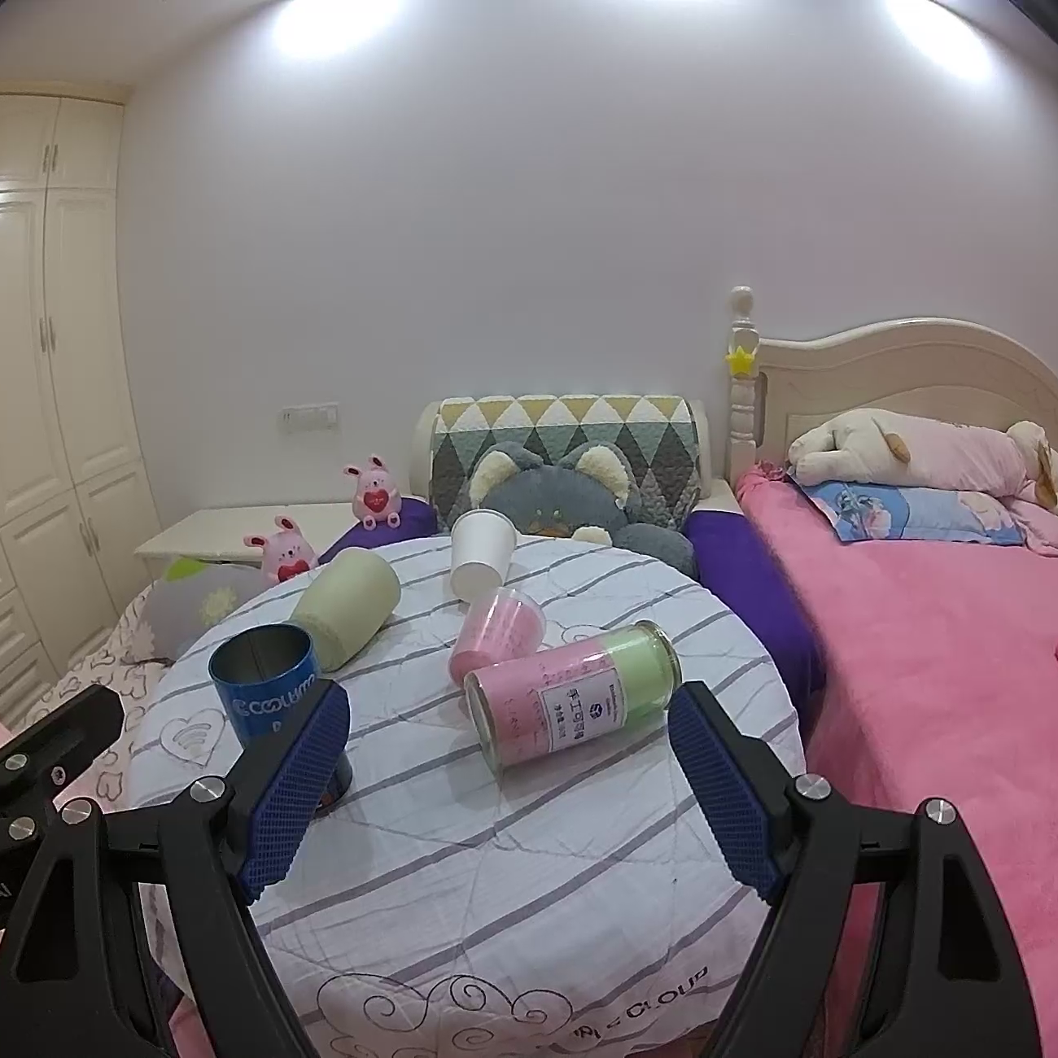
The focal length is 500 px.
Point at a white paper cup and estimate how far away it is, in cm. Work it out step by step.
Pixel: (481, 534)
Opposite edges: (452, 554), (511, 556)
Apparent size = sqrt((511 - 452)^2 + (556 - 554)^2) = 59 px
Actual size: about 6.0 cm
Depth = focal length * actual size / apparent size = 500 * 6.0 / 59 = 50.8 cm
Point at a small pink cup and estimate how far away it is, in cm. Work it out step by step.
Pixel: (504, 626)
Opposite edges: (454, 647), (541, 609)
Apparent size = sqrt((541 - 454)^2 + (647 - 609)^2) = 95 px
Actual size: about 7.2 cm
Depth = focal length * actual size / apparent size = 500 * 7.2 / 95 = 37.9 cm
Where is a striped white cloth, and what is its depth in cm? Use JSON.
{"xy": [566, 909], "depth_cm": 20.9}
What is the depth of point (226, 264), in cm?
129.0
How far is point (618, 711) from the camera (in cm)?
29.8
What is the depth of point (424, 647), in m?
0.44
